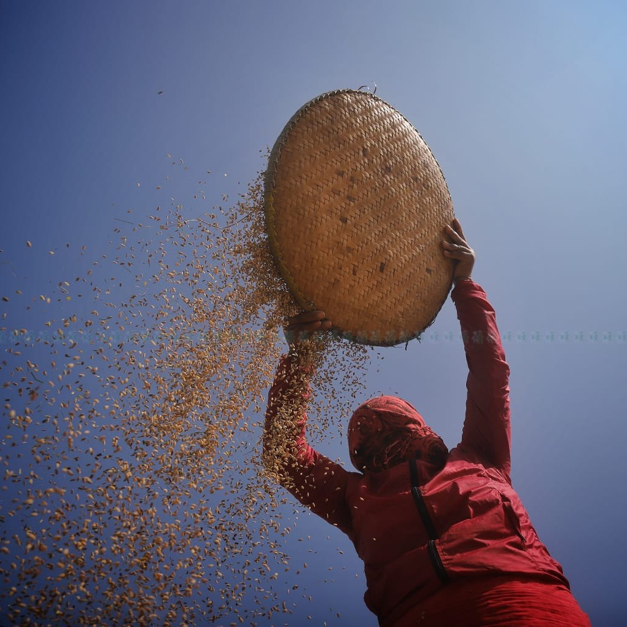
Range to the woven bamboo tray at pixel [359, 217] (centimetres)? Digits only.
127.4

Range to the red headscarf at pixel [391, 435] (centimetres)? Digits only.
143.9

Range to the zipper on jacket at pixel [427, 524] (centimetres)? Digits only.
119.7

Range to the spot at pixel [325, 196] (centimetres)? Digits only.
124.3

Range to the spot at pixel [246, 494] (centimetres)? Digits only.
120.3

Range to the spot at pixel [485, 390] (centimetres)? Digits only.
140.7

